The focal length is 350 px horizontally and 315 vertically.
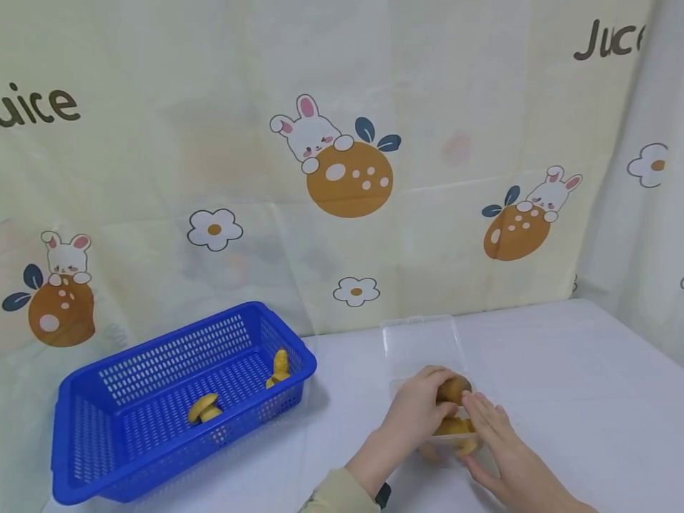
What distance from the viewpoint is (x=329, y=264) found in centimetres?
64.1

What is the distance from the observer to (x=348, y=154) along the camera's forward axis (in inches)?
20.41

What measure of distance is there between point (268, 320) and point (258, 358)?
4.06 inches

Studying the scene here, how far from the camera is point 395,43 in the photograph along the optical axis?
443mm

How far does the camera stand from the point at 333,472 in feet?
1.269

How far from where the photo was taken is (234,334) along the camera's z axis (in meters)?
0.724

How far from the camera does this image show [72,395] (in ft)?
1.788

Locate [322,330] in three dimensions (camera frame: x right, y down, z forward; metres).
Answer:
(-0.041, 0.175, 0.749)

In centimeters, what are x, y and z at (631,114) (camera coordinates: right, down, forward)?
(53.4, -29.0, 63.2)

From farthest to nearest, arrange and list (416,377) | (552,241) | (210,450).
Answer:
(552,241), (210,450), (416,377)

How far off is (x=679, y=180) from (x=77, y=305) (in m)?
1.059

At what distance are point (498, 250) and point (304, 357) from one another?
0.429 meters

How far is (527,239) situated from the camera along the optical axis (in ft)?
2.179

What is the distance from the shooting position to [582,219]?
2.158 feet

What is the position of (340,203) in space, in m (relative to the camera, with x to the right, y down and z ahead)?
(-0.003, -0.094, 0.564)

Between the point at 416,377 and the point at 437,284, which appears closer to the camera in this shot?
the point at 416,377

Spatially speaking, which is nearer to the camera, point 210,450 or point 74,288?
point 210,450

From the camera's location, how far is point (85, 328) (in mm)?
615

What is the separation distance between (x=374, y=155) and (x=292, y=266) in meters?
0.266

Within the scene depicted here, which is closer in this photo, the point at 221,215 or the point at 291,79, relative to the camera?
the point at 291,79

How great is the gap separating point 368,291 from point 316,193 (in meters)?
0.244

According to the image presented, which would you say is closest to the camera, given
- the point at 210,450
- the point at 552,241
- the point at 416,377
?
the point at 416,377

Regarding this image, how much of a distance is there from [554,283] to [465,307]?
20.7 centimetres
